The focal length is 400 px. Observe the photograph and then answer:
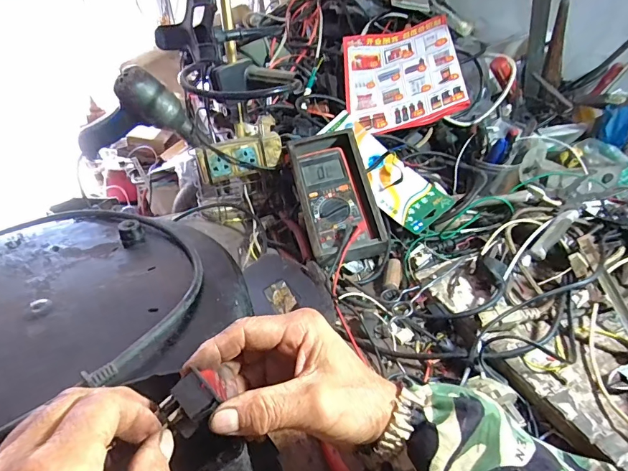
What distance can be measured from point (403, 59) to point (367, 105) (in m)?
0.132

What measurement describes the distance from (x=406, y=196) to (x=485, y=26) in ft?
2.221

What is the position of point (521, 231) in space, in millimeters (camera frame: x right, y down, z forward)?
(291, -6, 565)

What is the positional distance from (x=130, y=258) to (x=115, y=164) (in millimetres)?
2367

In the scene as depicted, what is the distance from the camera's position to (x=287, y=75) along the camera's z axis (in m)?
0.571

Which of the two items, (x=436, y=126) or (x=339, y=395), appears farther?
(x=436, y=126)

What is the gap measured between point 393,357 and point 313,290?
0.396 feet

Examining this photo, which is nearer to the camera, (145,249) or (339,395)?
(339,395)

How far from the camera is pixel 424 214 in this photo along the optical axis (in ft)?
2.034

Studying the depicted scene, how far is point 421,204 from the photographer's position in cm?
63.0

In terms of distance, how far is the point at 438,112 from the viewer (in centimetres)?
69.5

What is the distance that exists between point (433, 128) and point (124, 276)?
0.636m

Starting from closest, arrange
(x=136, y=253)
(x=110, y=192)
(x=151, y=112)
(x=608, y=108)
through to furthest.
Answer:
(x=136, y=253) → (x=151, y=112) → (x=608, y=108) → (x=110, y=192)

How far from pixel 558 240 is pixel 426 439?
399 mm

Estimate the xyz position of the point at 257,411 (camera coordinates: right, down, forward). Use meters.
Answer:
(-0.032, 0.101, 0.231)

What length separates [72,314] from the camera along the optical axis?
0.339 meters

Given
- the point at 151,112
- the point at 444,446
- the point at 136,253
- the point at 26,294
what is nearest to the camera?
the point at 444,446

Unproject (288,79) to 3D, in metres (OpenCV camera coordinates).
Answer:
(-0.037, -0.222, 0.572)

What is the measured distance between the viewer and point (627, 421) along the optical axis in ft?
1.123

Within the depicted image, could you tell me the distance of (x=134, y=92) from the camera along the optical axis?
0.579 metres

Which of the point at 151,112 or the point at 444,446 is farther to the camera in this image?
the point at 151,112

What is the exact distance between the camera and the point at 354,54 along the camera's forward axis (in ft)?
2.770

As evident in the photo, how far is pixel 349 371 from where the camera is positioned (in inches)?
10.28
